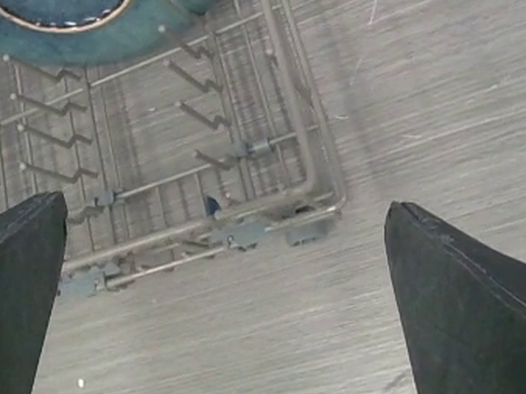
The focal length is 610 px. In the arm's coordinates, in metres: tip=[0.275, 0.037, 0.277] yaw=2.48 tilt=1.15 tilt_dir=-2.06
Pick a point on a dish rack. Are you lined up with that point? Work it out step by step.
Dish rack: pixel (192, 151)
Spot straight below the gripper: (373, 264)
Gap right in the image ≈ -0.123 m
Gap up in the image ≈ 0.080 m
Image right, in the arm's axes = (cos(yaw), sin(yaw)) = (cos(2.48), sin(2.48)) = (-0.789, 0.614)
Image up, in the arm's axes = (-sin(yaw), cos(yaw)) = (-0.614, -0.789)
Move = gap right × image right + gap up × image up = -0.123 × (-0.789, 0.614) + 0.080 × (-0.614, -0.789) = (0.048, -0.139) m
New position = tip + move = (0.275, 0.037) + (0.048, -0.139) = (0.323, -0.102) m
Distance to move = √(0.048² + (-0.139)²) = 0.147 m
Lined up (within 0.02 m)? 0.147 ≥ 0.02, so no
